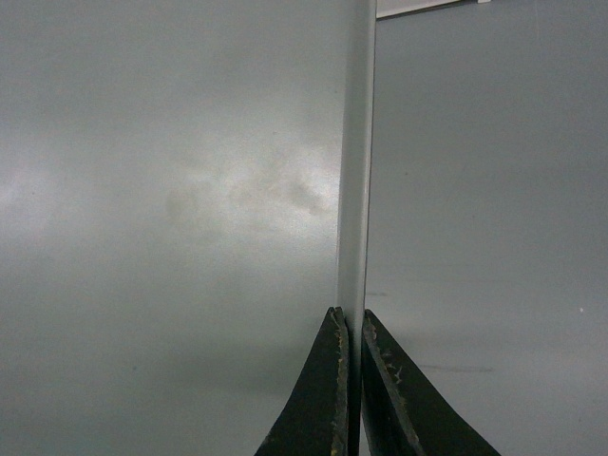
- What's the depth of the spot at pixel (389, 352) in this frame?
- 7.9 cm
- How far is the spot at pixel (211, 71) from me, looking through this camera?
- 13.0 cm
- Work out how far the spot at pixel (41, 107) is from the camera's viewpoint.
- 14.4 cm
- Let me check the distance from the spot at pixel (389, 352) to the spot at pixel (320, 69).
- 9.1 cm
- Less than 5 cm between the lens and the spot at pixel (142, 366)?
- No
